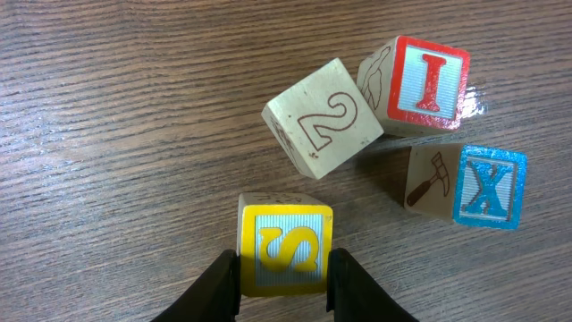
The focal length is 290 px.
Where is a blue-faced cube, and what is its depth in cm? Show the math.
Position in the image: (466, 178)
Endpoints: (460, 222), (470, 145)
Apparent span = √((470 − 460)² + (222 − 145)²) = 78 px
Physical span ≈ 2.8 cm
Distance from the camera = focal length × physical span / apparent span = 290 × 2.8 / 78 = 10.4 cm
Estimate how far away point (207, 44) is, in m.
0.118
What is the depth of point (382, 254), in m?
0.132
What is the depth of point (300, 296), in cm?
12.6
